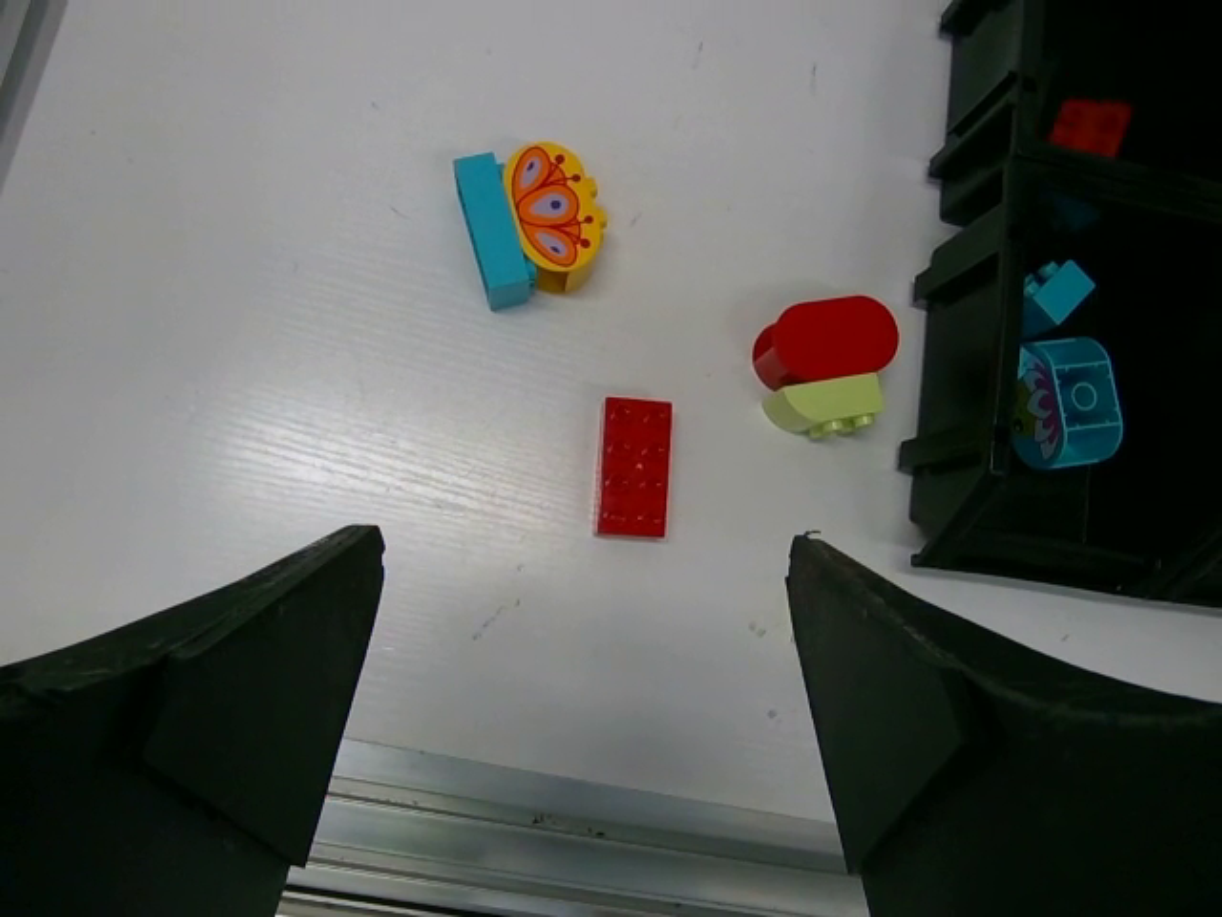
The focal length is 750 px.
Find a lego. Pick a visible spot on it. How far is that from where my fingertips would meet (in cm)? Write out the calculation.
Where the fingertips would meet: pixel (580, 549), depth ≈ 14.9 cm
Lego: pixel (634, 463), depth ≈ 34.4 cm
Ahead = object depth - fingertip depth = 34.4 - 14.9 = 19.5 cm
Right of the fingertips ≈ 1.7 cm
Down from the fingertips ≈ -1.8 cm
Distance = √(ahead² + right² + down²) = √(19.5² + 1.7² + (-1.8)²) = 19.7 cm
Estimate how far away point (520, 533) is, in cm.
35.3
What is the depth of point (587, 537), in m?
0.36
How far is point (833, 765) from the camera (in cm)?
11.8
